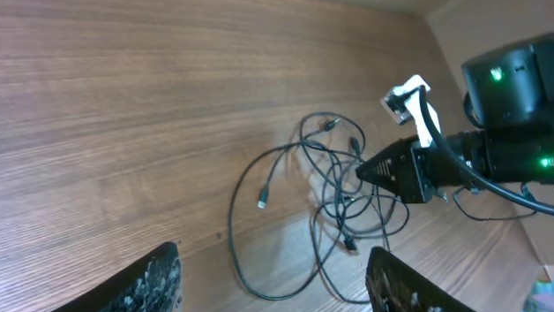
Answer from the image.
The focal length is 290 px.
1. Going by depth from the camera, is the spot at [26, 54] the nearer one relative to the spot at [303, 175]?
yes
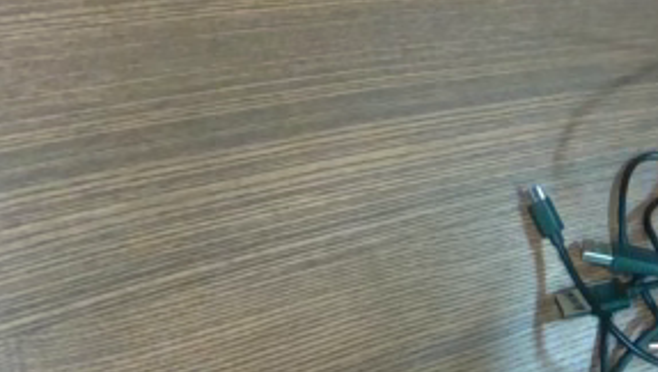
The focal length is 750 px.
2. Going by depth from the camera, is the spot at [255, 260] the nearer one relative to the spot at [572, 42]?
yes
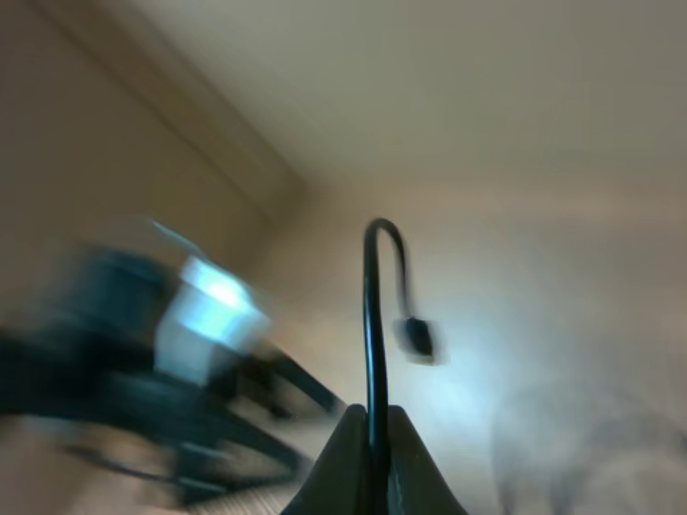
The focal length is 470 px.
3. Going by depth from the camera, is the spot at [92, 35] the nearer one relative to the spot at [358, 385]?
no
